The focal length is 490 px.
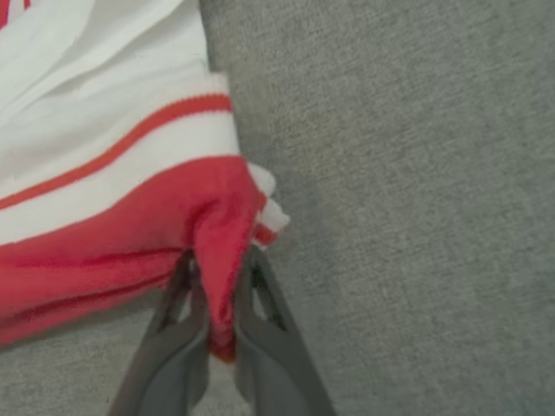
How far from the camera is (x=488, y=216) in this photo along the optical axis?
0.371ft

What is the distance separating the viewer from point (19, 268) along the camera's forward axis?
0.119 m

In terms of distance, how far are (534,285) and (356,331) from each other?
0.123 ft

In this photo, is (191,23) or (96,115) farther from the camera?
(191,23)

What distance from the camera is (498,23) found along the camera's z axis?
12.0 cm

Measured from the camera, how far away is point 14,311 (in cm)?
12.1

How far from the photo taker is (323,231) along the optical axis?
4.72 inches

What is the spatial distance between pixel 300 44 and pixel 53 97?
0.216 ft

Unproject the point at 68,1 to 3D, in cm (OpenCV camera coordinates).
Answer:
(-5.4, -5.4, 12.1)

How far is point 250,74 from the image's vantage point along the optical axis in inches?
5.17

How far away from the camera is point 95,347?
5.05 inches

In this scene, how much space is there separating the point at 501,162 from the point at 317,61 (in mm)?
49

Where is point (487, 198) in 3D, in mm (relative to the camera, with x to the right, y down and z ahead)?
(45, -2, 114)

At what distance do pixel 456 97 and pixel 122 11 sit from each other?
0.085 metres

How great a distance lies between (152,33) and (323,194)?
6.2cm

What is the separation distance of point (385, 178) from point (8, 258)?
0.319 feet

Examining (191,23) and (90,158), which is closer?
(90,158)

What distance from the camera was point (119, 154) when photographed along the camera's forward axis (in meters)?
0.109

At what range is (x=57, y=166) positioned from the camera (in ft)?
0.378

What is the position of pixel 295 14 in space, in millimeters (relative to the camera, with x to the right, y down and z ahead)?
(4, -52, 133)
